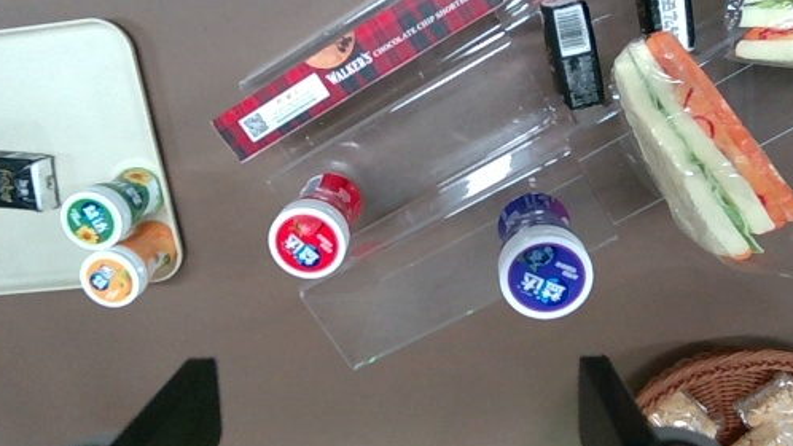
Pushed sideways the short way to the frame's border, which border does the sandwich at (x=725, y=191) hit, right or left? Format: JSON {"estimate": "right"}
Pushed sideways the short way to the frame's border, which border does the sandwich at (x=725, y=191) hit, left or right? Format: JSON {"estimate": "right"}
